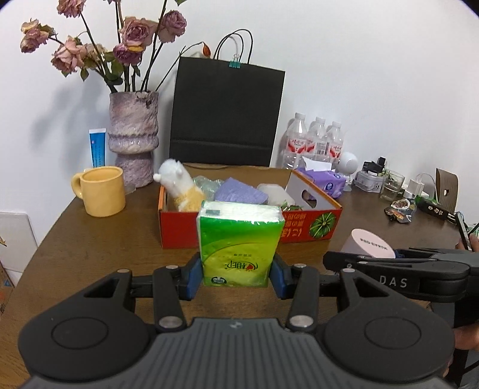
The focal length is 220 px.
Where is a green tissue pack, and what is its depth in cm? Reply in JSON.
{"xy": [238, 237], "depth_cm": 12.4}
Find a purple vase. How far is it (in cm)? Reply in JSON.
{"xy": [133, 111], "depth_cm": 43.6}
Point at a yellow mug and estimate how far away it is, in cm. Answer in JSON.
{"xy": [100, 187], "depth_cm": 36.7}
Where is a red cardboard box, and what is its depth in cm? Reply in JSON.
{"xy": [313, 223], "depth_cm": 39.2}
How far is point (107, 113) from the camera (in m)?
0.52
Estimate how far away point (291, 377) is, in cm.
3.8
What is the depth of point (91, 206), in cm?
37.7
